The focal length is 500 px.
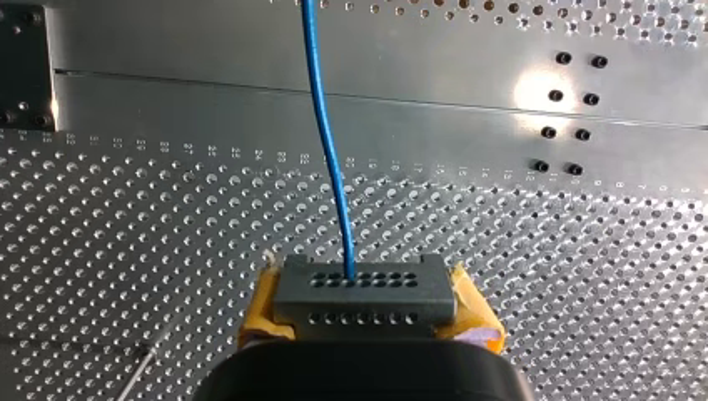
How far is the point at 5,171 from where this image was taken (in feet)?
1.438

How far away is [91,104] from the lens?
0.422m

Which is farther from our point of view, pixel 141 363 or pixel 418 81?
pixel 141 363

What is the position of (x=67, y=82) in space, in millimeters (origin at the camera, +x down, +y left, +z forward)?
(-109, 238, 417)

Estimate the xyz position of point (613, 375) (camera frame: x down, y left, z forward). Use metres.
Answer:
(0.161, -0.259, 0.508)

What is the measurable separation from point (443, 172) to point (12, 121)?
1.205 ft

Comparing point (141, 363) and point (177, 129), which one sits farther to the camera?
point (141, 363)

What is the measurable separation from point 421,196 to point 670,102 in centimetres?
22.2

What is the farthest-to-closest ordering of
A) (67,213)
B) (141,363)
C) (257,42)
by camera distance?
(141,363)
(67,213)
(257,42)

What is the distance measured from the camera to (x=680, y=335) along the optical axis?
19.51 inches

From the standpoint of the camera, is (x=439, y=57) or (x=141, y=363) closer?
(x=439, y=57)

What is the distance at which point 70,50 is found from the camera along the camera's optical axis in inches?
16.10

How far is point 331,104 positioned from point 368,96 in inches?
1.25

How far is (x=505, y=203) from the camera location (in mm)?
454

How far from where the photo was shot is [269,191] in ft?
1.466

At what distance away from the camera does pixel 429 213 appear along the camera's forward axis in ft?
1.489

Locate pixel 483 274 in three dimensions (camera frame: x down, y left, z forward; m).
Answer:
(0.057, -0.120, 0.473)

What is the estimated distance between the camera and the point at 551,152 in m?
0.438

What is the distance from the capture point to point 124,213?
0.452 metres

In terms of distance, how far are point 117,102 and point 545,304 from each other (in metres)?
0.426

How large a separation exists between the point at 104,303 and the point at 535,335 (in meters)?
0.415

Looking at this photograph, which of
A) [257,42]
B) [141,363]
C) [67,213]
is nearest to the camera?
[257,42]

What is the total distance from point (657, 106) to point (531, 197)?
0.126 meters
